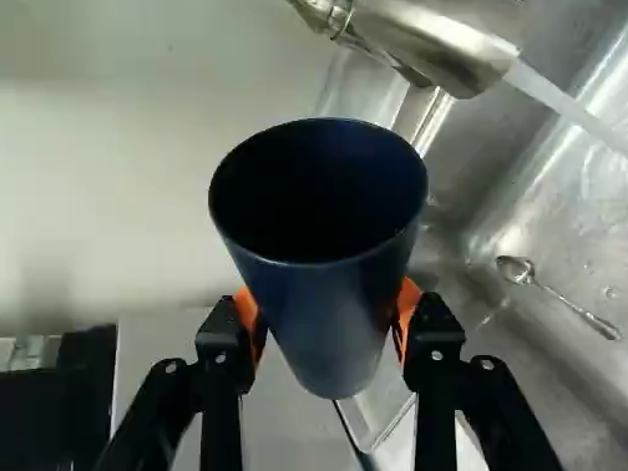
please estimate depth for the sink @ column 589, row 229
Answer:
Roughly 40.1cm
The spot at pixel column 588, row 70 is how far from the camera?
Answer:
Roughly 38.2cm
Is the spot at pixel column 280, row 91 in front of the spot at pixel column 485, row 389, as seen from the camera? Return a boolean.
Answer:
False
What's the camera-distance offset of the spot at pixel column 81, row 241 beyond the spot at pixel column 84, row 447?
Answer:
Roughly 10.8cm
